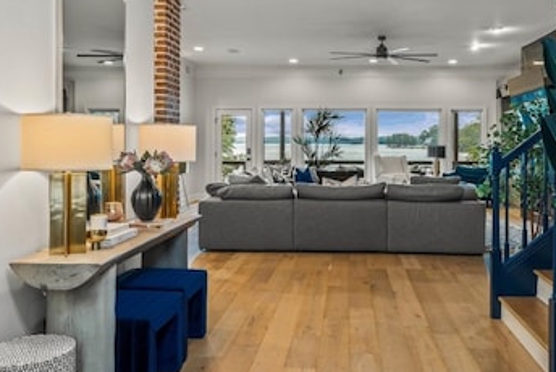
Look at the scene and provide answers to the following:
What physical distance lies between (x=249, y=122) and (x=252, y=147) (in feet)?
1.90

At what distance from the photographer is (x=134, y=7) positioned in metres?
3.80

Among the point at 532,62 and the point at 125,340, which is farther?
the point at 532,62

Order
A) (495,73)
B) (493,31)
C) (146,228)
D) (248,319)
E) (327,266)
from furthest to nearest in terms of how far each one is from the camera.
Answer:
1. (495,73)
2. (493,31)
3. (327,266)
4. (248,319)
5. (146,228)

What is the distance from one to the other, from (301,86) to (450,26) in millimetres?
4807

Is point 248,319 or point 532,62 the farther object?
point 532,62

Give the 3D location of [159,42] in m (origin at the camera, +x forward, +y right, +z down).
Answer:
(4.74, -1.01, -1.23)

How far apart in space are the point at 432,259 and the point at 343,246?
1.02 m

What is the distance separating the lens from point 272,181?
843 centimetres

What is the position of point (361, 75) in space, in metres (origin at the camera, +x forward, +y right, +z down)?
(11.83, 1.84, -2.44)

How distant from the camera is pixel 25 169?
2.51 metres

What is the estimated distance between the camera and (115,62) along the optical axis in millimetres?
3452

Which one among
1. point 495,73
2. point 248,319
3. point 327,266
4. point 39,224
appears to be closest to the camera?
point 39,224

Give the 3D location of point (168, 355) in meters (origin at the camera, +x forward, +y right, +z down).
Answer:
(3.12, -0.58, 0.91)

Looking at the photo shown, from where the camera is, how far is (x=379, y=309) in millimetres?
4161

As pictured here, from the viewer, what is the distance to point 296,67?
1186 cm

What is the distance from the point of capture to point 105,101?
11.1 ft

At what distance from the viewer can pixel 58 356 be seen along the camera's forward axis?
224 cm

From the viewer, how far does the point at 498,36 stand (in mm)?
8188

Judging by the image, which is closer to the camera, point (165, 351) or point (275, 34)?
point (165, 351)

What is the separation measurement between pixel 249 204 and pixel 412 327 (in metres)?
3.06

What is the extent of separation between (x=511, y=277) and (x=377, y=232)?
8.00 ft

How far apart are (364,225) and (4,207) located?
440 cm
